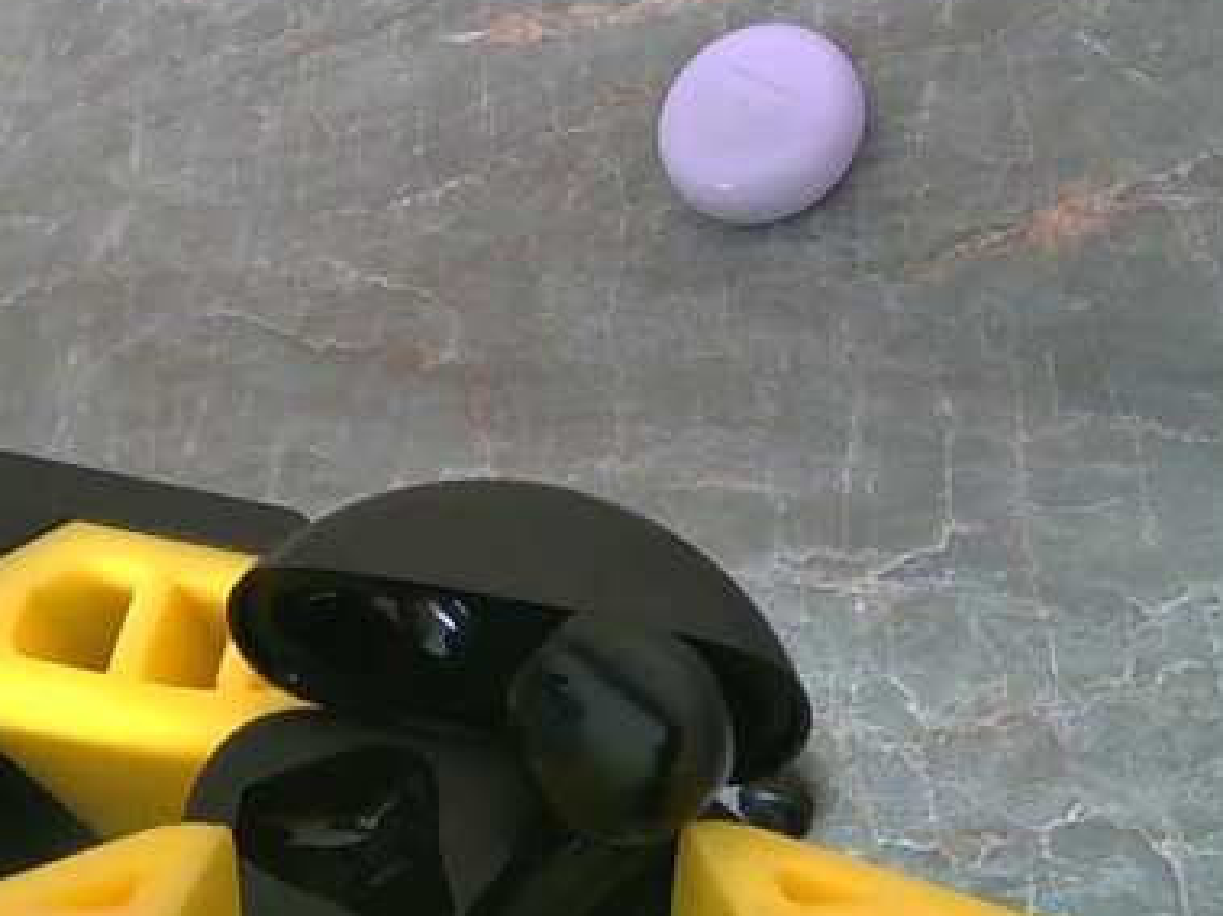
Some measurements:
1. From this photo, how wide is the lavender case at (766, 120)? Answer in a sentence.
The estimated width of the lavender case at (766, 120) is 4.9 centimetres.
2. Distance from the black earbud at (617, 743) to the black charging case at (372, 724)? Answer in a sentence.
Between the black charging case at (372, 724) and the black earbud at (617, 743), the distance is 2.9 centimetres.
